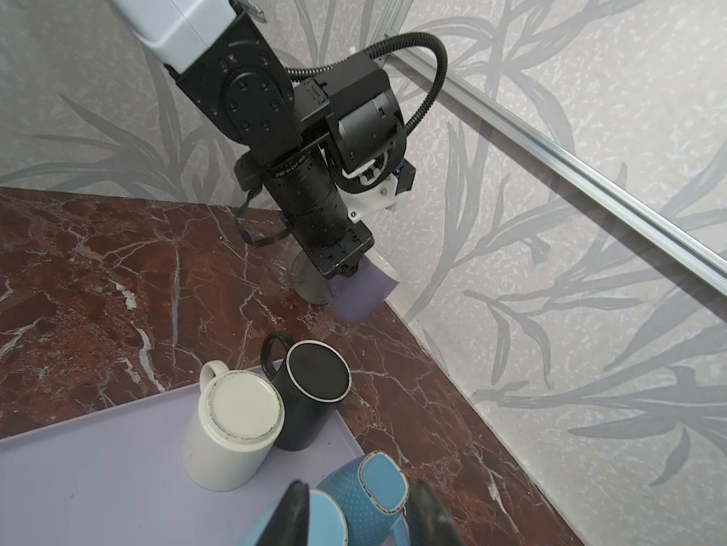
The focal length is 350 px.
If only the left half of the picture were kept, would the part of the lilac tray at (68, 512) be cropped out?
A) no B) yes
A
Which of the gripper's sides, right or left, faces away from the black mug at (311, 380) from the wrist camera's view?
A) left B) right
B
If the black mug at (311, 380) slid a bit rightward in the camera's view, would the room between it and the gripper become smaller or larger?
A) smaller B) larger
A
